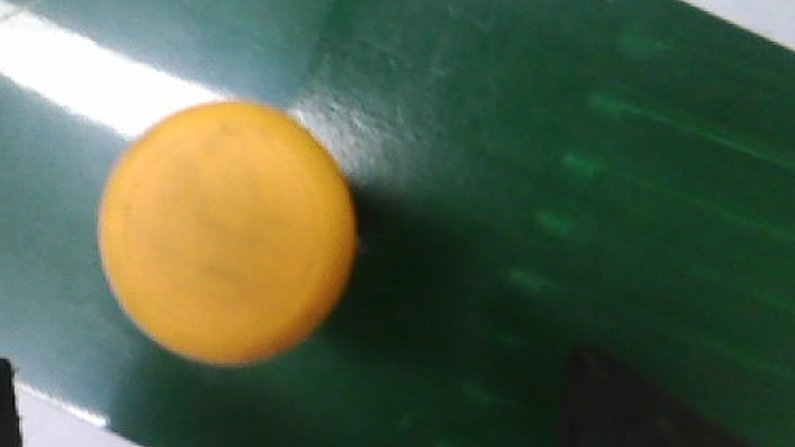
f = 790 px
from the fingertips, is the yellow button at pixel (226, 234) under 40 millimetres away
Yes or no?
Yes
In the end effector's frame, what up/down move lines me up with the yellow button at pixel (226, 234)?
Up: 24 millimetres
